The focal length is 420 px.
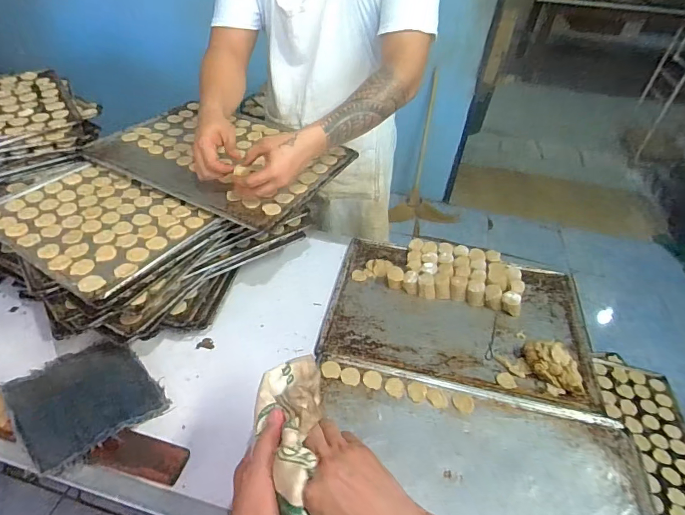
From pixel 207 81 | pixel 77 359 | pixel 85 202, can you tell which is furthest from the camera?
pixel 207 81

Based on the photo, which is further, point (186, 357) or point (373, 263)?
point (373, 263)

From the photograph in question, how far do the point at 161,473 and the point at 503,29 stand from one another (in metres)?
2.203

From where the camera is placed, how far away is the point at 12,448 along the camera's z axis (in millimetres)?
526

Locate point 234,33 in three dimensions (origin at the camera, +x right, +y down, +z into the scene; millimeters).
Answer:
(-219, -451, 840)

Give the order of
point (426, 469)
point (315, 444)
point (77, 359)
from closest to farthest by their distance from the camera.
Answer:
point (315, 444) < point (426, 469) < point (77, 359)

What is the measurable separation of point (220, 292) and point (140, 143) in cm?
37.1

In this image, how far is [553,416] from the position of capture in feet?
1.996

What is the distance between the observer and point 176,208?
0.712 meters

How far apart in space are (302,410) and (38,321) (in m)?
0.575

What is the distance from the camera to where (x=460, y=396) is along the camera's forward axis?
62.7cm

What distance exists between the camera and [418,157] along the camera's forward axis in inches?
87.63

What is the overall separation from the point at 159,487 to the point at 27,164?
2.127ft

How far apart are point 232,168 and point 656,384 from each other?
996mm

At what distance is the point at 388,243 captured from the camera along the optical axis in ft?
3.075

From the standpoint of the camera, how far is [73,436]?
0.540 m

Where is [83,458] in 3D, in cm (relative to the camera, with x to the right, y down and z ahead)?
(-33.6, 26.0, 52.8)

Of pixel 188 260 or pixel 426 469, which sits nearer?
pixel 426 469

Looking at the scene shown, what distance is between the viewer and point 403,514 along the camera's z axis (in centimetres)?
36.3

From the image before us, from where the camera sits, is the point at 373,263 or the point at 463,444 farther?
the point at 373,263

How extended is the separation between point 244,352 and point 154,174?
381 millimetres

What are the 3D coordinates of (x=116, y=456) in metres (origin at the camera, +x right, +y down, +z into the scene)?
(-0.296, 0.260, 0.532)

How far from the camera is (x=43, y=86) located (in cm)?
90.8
